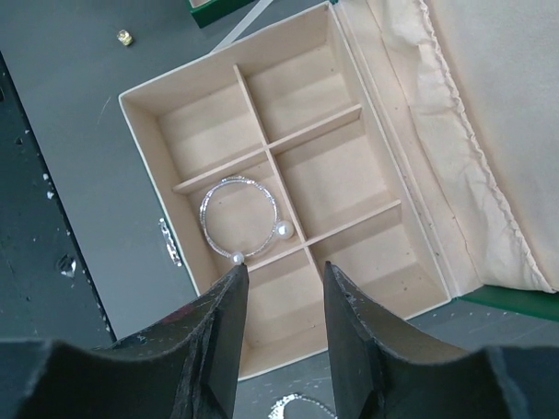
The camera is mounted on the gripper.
[request] For alignment with the box at column 273, row 110, what lateral step should the arm take? A rough figure will do. Use a full sentence.
[reply] Seen from the wrist camera, the box at column 273, row 110 is offset from the fingertips by 14 millimetres to the left.
[request] Along the gripper's axis, how far is the box at column 273, row 110 ahead of the jaws? A rough figure will do. Use a full sentence.
[reply] Along the gripper's pointing direction, the box at column 273, row 110 lies ahead of the fingertips by 191 millimetres.
